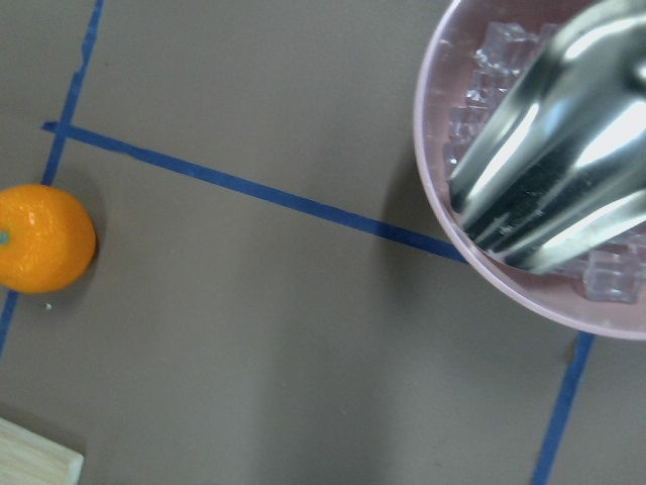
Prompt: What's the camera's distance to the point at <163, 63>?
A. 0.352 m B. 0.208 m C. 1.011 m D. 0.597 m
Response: A

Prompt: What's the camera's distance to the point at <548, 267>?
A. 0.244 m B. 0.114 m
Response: A

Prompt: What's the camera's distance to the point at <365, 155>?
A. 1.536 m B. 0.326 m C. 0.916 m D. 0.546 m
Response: B

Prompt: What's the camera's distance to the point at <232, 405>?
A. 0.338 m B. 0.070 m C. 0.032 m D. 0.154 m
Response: A

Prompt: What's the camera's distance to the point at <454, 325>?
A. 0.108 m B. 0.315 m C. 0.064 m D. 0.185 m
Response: B

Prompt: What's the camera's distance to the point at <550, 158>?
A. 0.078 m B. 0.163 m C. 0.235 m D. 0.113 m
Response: C

